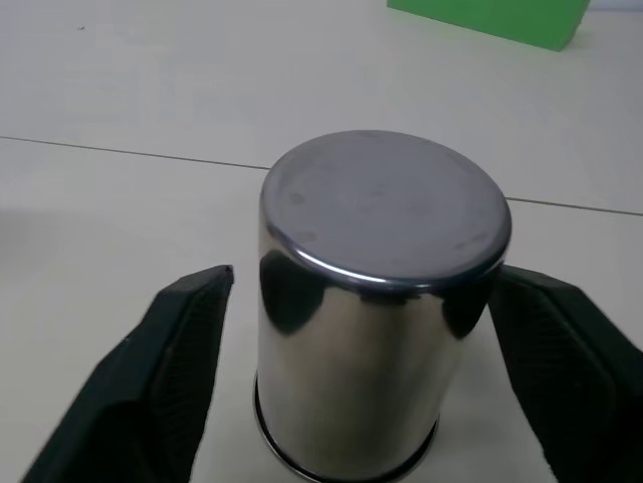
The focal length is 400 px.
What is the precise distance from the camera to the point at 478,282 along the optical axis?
7.2 centimetres

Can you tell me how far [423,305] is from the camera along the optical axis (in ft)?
0.220

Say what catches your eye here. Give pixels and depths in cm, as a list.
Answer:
- cup [383, 303]: 6.5 cm

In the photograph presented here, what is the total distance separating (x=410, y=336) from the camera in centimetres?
7.1

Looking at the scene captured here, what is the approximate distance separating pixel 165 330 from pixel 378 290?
35mm

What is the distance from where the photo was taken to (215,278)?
82 mm

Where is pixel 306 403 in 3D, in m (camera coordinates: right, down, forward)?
(-0.002, 0.034, 0.084)

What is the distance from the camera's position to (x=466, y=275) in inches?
2.72

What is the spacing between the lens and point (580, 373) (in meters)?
0.064

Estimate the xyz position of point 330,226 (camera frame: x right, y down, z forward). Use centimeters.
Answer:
(0.2, -0.2, 7.1)

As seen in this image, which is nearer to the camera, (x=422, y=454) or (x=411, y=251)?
(x=411, y=251)

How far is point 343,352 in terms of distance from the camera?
73 mm

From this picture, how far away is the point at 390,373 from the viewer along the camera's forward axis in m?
0.076

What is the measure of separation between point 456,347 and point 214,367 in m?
0.050

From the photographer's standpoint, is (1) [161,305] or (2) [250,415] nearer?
(1) [161,305]

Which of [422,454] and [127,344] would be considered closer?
[127,344]
